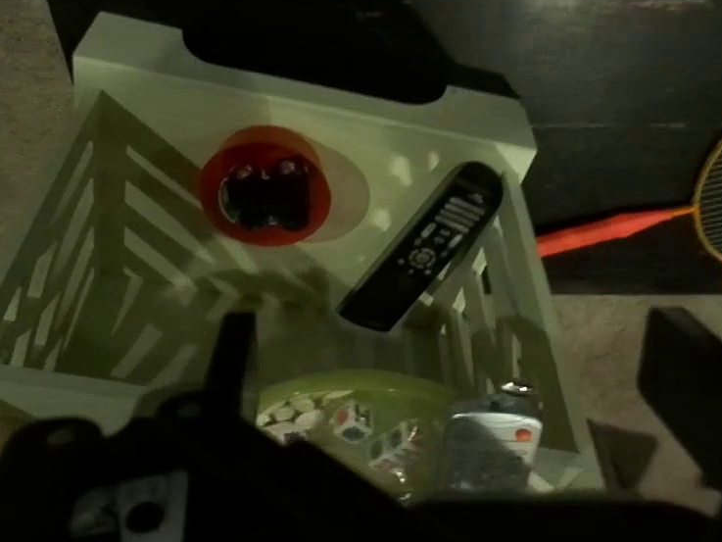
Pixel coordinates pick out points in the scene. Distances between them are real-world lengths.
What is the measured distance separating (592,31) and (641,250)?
290 millimetres

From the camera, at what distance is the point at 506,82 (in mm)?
717

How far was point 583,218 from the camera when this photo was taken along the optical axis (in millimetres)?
831

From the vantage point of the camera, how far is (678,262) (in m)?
0.870

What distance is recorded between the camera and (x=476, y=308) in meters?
0.708

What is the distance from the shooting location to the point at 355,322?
2.630ft

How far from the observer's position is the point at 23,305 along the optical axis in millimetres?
498

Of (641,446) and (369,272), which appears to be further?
(641,446)

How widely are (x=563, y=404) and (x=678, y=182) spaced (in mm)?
412

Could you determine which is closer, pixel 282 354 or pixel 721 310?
pixel 282 354

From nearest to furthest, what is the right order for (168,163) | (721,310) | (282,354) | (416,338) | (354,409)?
(354,409) < (168,163) < (282,354) < (416,338) < (721,310)

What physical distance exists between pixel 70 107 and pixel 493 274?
2.946 feet

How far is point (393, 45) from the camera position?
0.690m

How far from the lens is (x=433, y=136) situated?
65.1 centimetres

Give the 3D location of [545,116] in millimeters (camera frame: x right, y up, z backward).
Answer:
(188, 159, -743)

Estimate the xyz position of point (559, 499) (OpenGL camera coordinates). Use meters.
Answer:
(0.027, -0.031, -0.100)

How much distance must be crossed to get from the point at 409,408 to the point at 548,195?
474 millimetres

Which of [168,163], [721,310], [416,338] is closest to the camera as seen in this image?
[168,163]

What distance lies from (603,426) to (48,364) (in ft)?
4.882

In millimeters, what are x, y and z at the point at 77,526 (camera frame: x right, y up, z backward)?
(-37, -33, -92)

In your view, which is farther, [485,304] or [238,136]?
[485,304]

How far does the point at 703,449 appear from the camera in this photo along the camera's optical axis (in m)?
0.140

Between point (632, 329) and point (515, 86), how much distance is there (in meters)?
0.994
